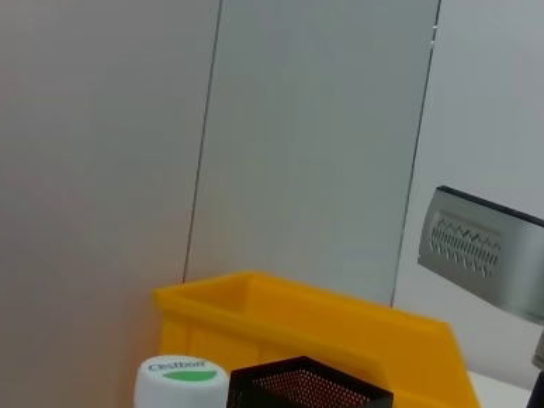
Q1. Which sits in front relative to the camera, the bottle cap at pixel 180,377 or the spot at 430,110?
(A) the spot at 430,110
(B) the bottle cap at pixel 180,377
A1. B

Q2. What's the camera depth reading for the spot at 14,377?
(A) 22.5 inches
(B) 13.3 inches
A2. A

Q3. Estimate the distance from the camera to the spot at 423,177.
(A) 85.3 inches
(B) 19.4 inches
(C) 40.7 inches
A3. C

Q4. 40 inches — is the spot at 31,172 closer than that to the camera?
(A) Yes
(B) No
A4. A

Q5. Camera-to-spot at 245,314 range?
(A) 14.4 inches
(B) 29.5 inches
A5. B

